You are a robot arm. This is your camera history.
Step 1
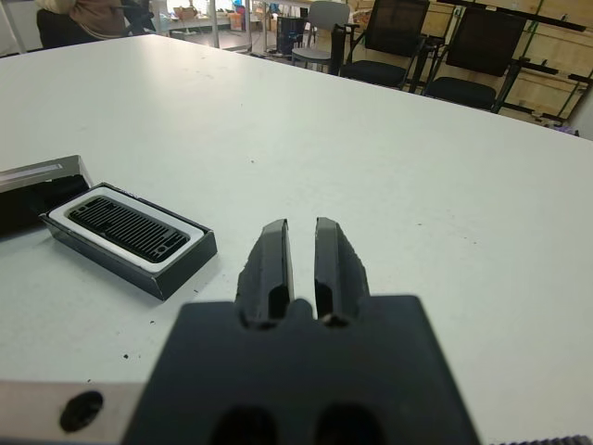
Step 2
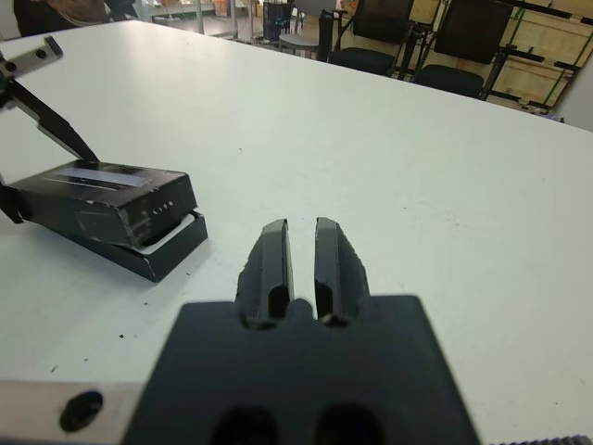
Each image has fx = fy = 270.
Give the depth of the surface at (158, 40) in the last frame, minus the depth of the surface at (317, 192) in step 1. 344 mm
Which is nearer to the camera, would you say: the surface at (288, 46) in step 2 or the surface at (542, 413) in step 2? the surface at (542, 413) in step 2
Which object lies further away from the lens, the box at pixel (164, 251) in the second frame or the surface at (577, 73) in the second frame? the surface at (577, 73) in the second frame
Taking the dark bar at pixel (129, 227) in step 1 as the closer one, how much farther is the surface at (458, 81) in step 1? 1992 mm
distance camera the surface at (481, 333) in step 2 168 mm
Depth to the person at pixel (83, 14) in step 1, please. 1707 mm
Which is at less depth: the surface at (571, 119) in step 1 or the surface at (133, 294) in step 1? the surface at (133, 294) in step 1
